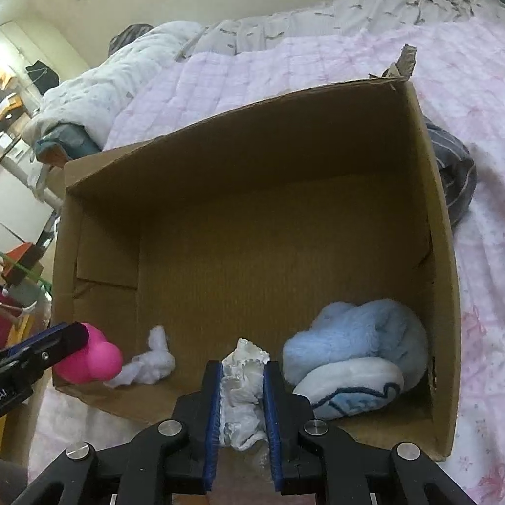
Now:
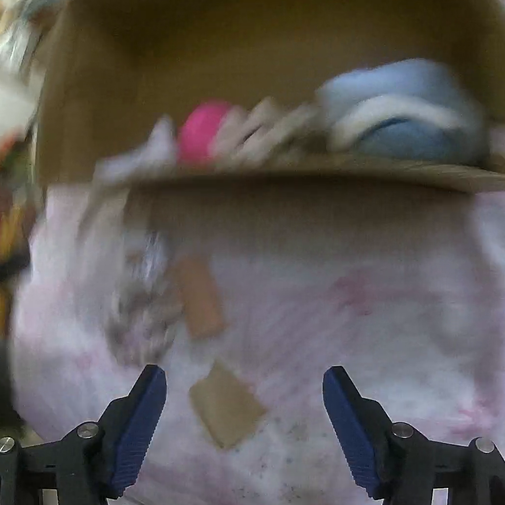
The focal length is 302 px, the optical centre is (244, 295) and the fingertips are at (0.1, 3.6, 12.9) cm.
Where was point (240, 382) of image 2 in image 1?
out of view
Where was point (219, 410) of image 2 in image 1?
out of view
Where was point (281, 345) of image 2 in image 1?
out of view
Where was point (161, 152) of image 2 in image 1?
[156, 365]
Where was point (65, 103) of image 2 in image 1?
[75, 295]
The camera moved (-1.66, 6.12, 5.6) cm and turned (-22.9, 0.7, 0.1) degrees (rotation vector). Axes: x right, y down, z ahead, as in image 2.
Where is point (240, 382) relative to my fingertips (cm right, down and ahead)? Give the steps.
In image 1: out of view, so can't triangulate
Depth ≈ 16.9 cm
Right of the camera ≈ -0.3 cm
Down from the camera ≈ 5.0 cm
From the fingertips = (right, down, depth) - fingertips = (-0.3, 5.0, 16.9) - (0.1, 3.6, 12.9) = (-0.4, 1.4, 4.0) cm
If I closed now, would that point be between the fingertips? no
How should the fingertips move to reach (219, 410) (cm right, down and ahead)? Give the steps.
In image 1: out of view, so can't triangulate
Depth ≈ 16.6 cm
Right of the camera ≈ -1.5 cm
Down from the camera ≈ 6.7 cm
From the fingertips = (right, down, depth) - fingertips = (-1.5, 6.7, 16.6) - (0.1, 3.6, 12.9) = (-1.6, 3.1, 3.7) cm
If I closed now, would that point be between the fingertips? no
